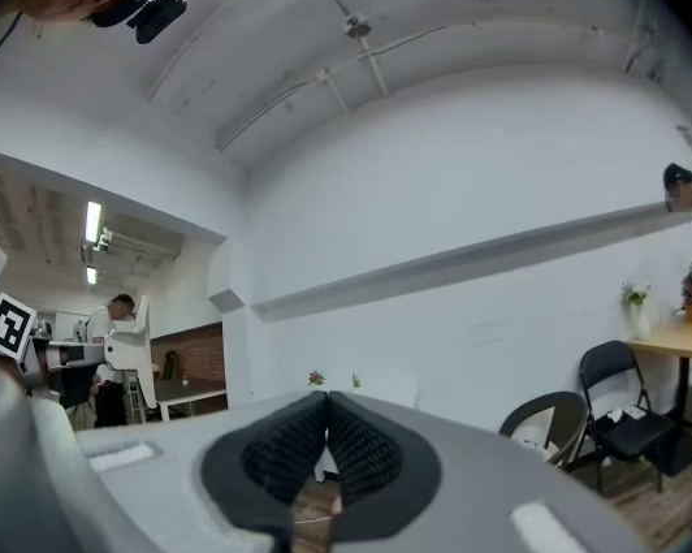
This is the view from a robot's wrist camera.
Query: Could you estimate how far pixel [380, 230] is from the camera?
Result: 122.3 centimetres
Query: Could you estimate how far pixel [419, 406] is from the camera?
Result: 102.3 centimetres
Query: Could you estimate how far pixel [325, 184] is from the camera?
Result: 152.0 centimetres
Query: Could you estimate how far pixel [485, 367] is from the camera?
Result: 93.4 centimetres
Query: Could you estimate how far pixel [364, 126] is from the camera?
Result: 150.5 centimetres
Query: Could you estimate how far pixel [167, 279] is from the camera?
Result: 294.5 centimetres
